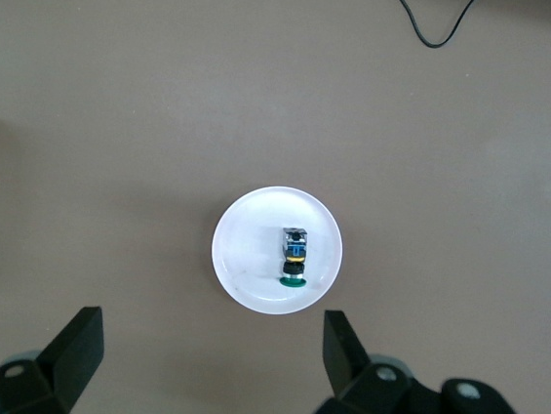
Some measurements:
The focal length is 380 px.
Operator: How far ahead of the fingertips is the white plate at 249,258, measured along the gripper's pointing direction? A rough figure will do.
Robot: 15 in.
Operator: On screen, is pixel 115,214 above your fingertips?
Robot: Yes.
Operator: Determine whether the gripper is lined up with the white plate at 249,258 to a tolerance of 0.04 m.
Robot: No
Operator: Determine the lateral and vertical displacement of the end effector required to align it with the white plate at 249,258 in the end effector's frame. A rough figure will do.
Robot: Right 1 in / down 4 in.
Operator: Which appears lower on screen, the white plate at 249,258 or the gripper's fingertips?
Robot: The gripper's fingertips.
